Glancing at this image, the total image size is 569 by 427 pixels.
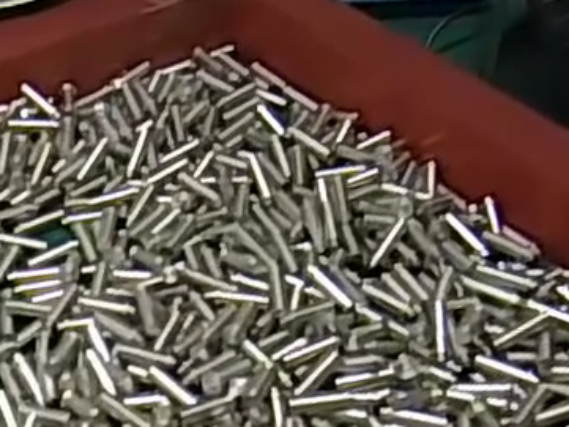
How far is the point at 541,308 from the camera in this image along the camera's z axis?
37.0 cm

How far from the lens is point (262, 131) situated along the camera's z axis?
17.19 inches

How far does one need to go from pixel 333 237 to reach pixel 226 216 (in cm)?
4.2

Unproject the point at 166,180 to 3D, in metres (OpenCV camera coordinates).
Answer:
(-0.047, -0.013, 0.416)

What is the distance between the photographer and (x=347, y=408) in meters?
0.341

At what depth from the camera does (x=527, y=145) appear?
42.1cm

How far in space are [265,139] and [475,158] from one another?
8.3cm

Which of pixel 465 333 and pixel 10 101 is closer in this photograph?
pixel 465 333

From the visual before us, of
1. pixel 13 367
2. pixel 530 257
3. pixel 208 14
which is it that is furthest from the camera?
pixel 208 14

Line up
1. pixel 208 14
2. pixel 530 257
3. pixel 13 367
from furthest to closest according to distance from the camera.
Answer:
pixel 208 14, pixel 530 257, pixel 13 367

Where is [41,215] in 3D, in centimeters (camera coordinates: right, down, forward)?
(-9.4, 0.1, 40.3)

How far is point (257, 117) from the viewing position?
17.42 inches

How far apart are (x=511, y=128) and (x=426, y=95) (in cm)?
3.9

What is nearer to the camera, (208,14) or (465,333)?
(465,333)

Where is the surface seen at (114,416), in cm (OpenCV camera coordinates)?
(-5.4, 6.4, 32.9)

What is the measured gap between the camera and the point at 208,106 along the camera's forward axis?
44.8 cm

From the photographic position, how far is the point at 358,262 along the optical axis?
39.3 cm

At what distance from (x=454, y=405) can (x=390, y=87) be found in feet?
0.509

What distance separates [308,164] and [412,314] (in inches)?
3.19

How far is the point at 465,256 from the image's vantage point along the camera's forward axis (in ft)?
1.286

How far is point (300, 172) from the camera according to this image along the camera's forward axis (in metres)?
0.420

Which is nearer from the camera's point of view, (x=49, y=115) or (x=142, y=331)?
(x=142, y=331)

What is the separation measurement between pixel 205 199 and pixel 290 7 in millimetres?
110
